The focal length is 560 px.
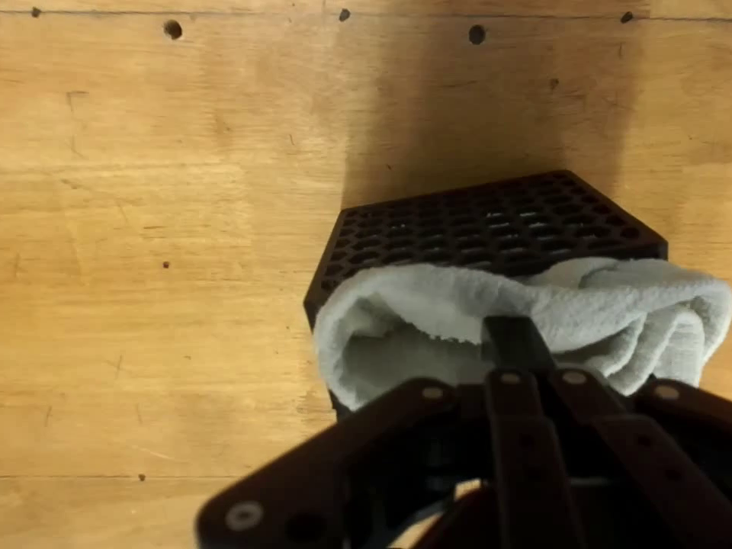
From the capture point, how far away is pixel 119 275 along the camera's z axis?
0.361 metres

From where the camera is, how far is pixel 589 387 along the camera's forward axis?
12.0 centimetres

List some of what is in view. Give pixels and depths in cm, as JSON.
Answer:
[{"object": "white towel", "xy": [567, 317], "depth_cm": 16.0}]

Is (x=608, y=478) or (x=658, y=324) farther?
(x=658, y=324)

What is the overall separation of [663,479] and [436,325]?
95 millimetres

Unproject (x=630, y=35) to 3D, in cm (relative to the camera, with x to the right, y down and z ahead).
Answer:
(14.0, -12.7, 28.8)

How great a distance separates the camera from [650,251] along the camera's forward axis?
0.193 meters

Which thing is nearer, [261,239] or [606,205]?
[606,205]

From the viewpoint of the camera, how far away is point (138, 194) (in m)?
0.340

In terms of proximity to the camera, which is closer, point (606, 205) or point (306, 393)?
point (606, 205)

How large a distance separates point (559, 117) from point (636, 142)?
4.7cm

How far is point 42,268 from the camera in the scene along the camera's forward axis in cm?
36.3

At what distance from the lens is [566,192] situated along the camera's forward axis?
27.1cm

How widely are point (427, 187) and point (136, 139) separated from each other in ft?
0.549

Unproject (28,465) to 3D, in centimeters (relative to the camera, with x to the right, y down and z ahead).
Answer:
(-24.3, 13.8, 42.4)

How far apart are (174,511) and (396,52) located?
0.363 meters

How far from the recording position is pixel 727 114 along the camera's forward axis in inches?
11.74

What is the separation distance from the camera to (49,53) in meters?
0.314
